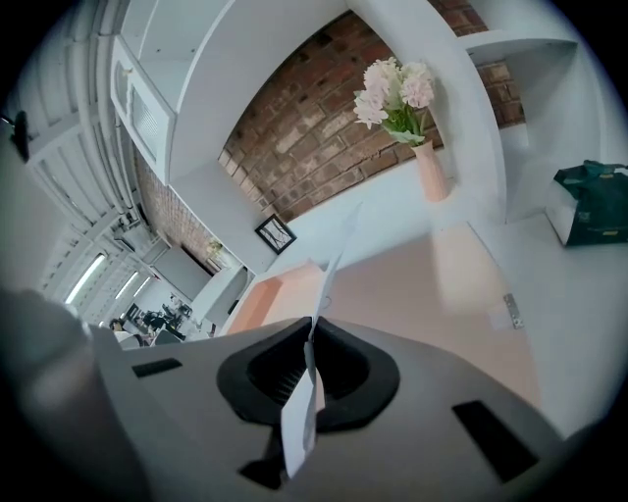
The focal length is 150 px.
What is the distance between the point at (431, 278) and point (268, 224), measured point to point? A rough figure will do. Just about 59 cm.
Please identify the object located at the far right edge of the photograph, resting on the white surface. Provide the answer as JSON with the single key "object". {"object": "dark green and white bag"}
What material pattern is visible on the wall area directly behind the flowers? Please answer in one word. Brick
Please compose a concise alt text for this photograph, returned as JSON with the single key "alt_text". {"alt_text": "Wide-angle view from a gripper-mounted camera showing a white furnished interior with pale pink flowers in a vase, a small framed picture and a peach-coloured surface."}
Which lies at the greater depth: the point at (431, 278) or point (273, 268)? Point (273, 268) is the farther one.
